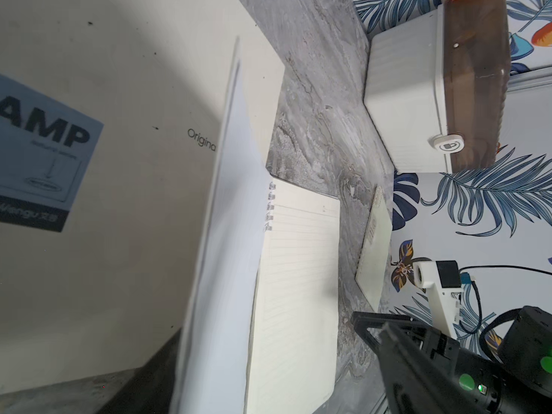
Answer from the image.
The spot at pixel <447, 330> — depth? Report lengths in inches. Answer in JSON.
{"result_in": 12.2}
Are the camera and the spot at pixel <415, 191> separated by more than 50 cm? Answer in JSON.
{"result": true}
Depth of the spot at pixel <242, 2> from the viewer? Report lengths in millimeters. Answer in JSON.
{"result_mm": 227}
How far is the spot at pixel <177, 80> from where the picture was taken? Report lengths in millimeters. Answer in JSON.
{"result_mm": 178}
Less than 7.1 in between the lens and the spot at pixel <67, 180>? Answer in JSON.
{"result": true}
